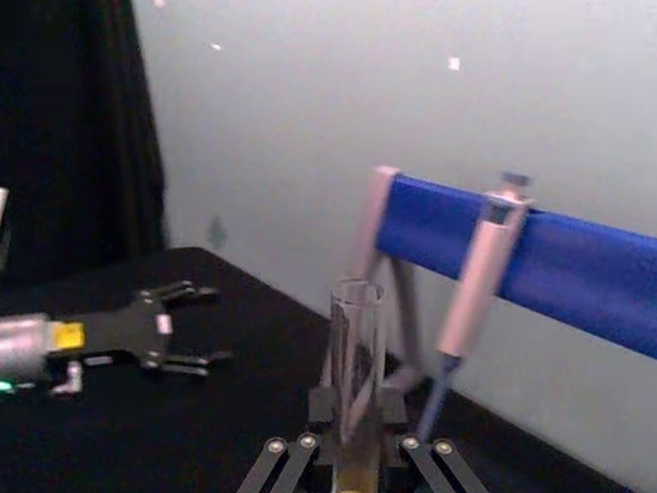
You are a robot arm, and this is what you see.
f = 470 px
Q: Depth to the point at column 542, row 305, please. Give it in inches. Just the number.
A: 12.6
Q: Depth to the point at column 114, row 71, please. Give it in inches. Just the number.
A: 34.5
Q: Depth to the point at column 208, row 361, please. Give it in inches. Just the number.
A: 16.1
